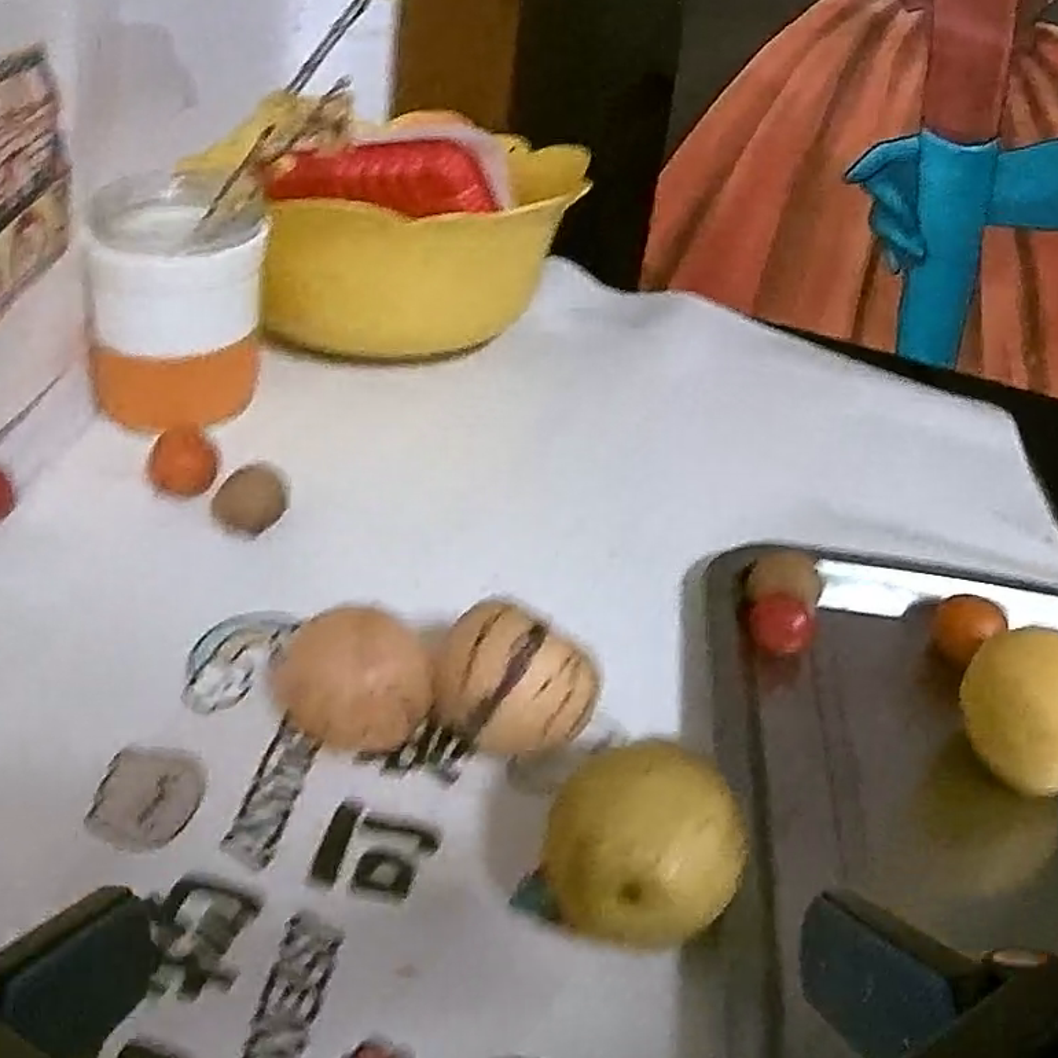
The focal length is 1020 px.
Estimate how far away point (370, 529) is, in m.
0.41
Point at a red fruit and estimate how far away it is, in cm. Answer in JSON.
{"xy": [782, 624], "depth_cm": 36.6}
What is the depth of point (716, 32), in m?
0.71
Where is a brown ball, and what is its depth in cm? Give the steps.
Position in the image: (515, 686)
Edge pixels: (445, 636), (578, 733)
Size in pixels = √((578 − 445)² + (733 − 636)²) = 165 px
True size ≈ 5.0 cm
Depth = focal length × true size / size in pixels = 1020 × 5.0 / 165 = 30.9 cm
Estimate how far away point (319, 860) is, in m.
0.28
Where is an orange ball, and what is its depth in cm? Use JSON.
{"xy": [179, 463], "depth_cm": 40.5}
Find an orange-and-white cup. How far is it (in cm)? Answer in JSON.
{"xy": [172, 302], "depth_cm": 40.4}
